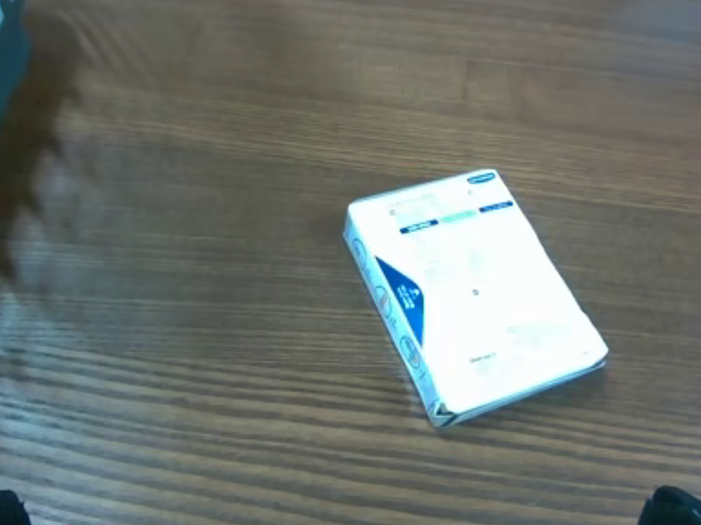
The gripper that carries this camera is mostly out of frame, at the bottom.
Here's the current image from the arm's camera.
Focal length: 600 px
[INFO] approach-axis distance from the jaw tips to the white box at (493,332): 15.0 centimetres
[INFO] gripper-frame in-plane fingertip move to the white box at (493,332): 6.5 centimetres to the right / 4.5 centimetres down
